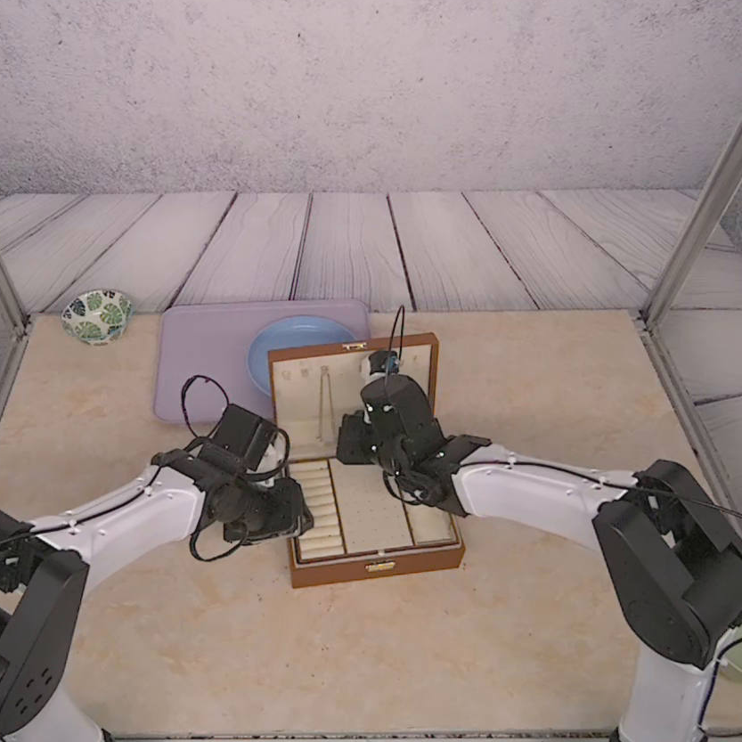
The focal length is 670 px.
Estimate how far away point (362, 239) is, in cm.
114.8
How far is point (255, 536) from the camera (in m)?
0.812
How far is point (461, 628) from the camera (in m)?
0.874
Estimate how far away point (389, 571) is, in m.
0.876
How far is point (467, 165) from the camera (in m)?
1.043
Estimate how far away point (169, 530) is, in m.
0.637
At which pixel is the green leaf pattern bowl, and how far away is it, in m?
(101, 315), 1.219 m
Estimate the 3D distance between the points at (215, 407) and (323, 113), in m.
0.492
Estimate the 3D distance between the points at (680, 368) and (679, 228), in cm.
25.1
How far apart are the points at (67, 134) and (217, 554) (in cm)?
65.9
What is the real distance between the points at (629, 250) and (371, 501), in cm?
65.8
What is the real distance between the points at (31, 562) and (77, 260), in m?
0.785
